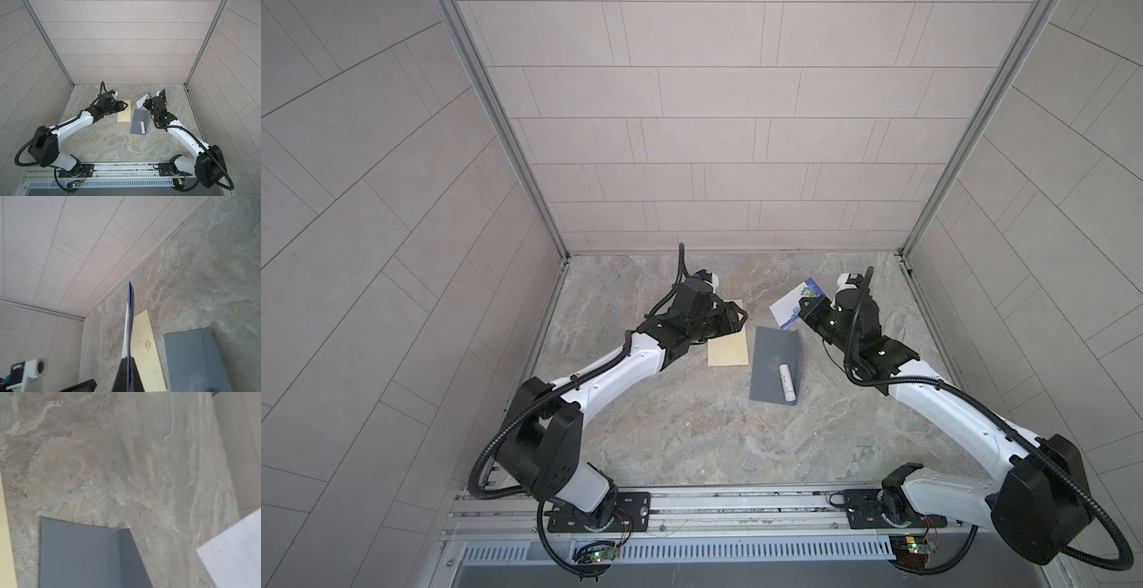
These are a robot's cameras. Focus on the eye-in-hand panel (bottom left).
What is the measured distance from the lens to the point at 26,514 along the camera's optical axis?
10.79 inches

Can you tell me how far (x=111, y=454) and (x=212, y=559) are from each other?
25.2cm

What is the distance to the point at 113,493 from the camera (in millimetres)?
368

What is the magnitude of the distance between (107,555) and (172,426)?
29.3 centimetres

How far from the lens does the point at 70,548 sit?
295 millimetres

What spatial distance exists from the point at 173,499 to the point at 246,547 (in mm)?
295

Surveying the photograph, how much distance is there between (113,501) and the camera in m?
0.36

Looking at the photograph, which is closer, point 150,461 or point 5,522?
point 5,522

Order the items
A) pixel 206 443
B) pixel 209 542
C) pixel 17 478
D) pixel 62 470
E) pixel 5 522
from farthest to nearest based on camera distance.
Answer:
pixel 206 443 > pixel 62 470 > pixel 17 478 > pixel 5 522 > pixel 209 542

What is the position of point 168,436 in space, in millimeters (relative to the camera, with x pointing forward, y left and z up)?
(506, -70, 90)

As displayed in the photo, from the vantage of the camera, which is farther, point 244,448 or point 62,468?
point 244,448

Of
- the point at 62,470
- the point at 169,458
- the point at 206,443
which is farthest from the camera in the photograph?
the point at 206,443

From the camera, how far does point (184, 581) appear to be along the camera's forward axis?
1.391ft

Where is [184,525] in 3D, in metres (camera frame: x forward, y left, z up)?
(0.463, -0.093, -0.061)

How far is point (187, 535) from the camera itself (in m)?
0.46

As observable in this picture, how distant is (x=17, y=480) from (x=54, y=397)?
4.81 inches

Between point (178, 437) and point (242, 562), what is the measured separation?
1.276 feet

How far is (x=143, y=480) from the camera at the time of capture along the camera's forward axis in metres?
0.42

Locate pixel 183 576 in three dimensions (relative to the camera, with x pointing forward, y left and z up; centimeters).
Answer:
(42.5, -8.7, -13.4)

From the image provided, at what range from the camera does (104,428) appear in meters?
0.39

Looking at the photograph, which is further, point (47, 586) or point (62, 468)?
point (62, 468)

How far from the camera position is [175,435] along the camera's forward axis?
1.718 ft

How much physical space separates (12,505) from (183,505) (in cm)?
30.4
